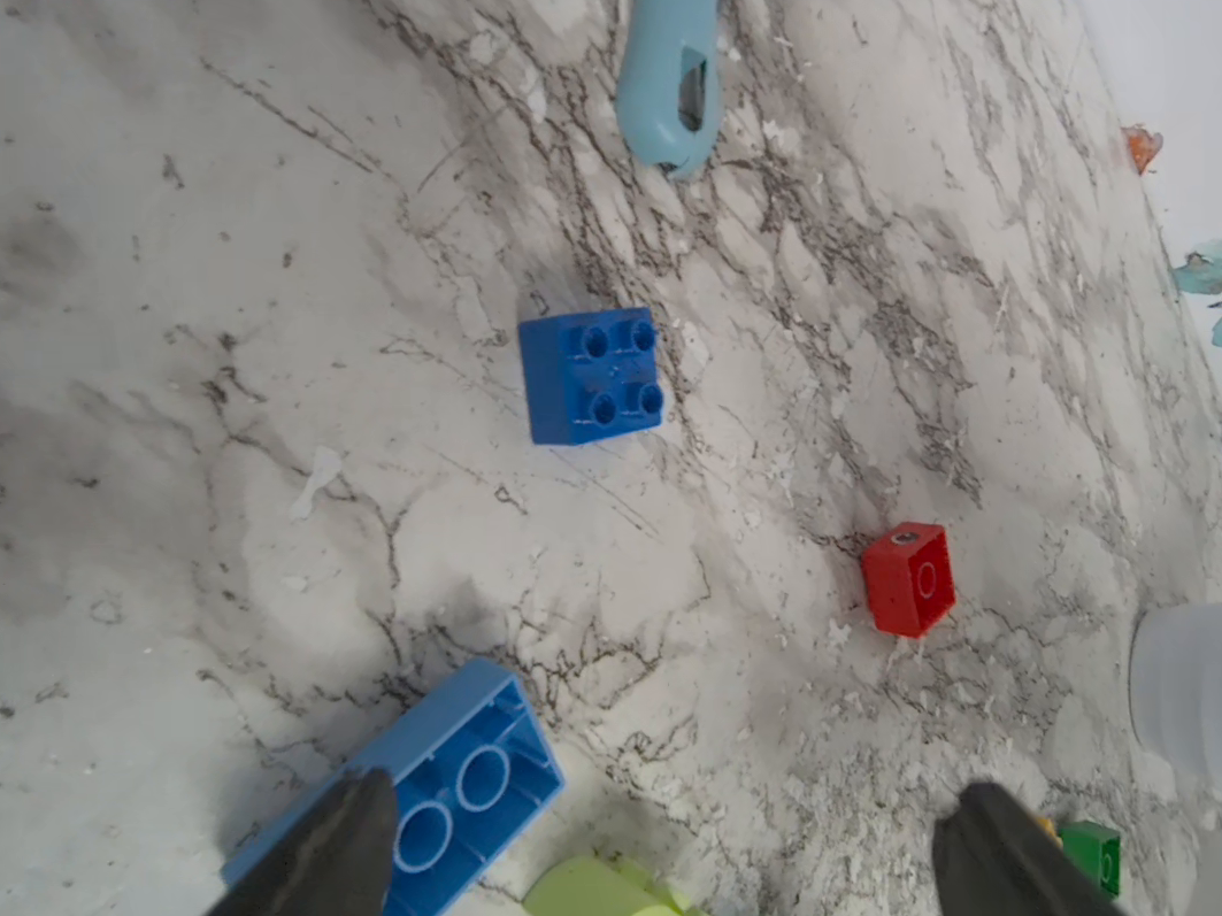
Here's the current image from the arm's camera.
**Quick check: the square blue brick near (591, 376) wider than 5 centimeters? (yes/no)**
No.

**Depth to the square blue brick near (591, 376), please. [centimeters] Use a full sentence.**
Looking through the camera, the square blue brick near (591, 376) is about 20.2 centimeters away.

